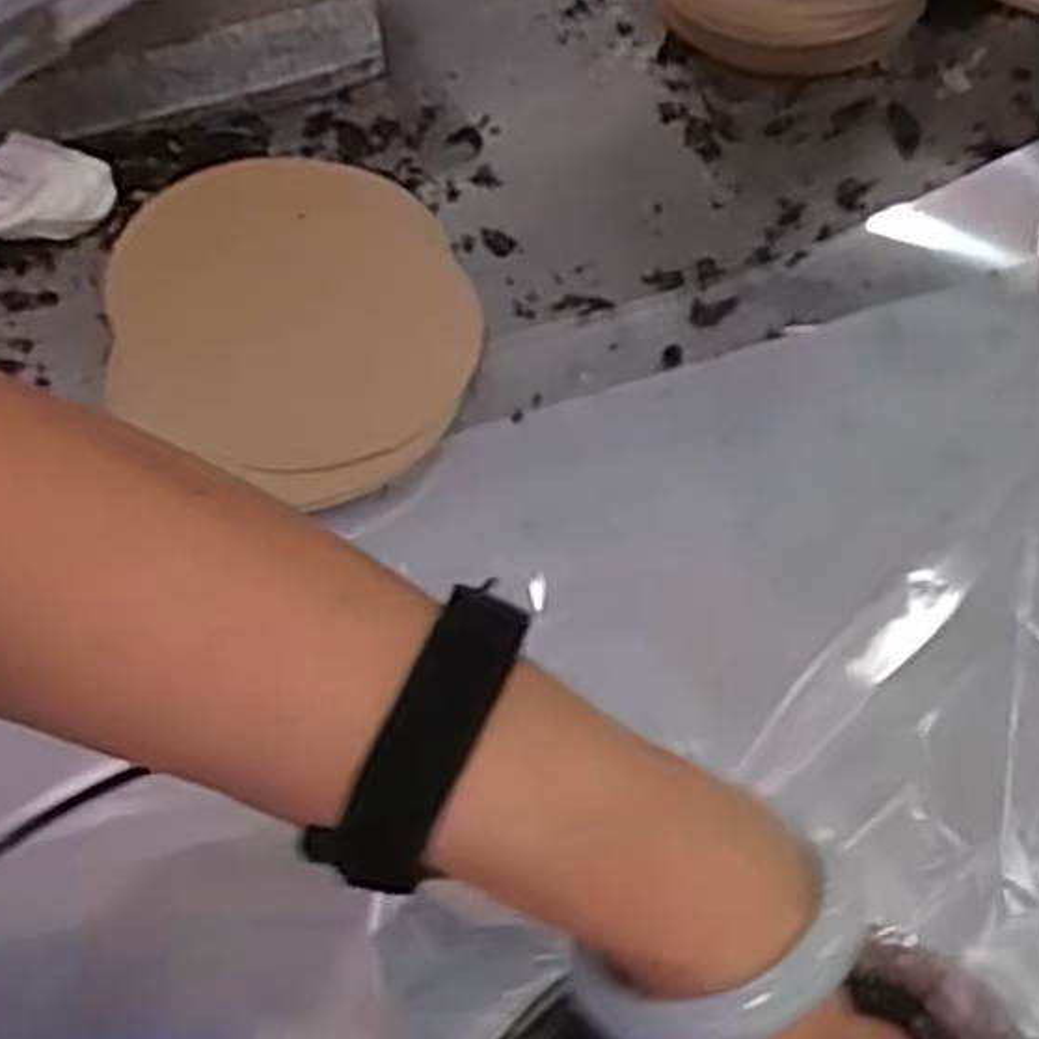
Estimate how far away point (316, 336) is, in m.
0.571
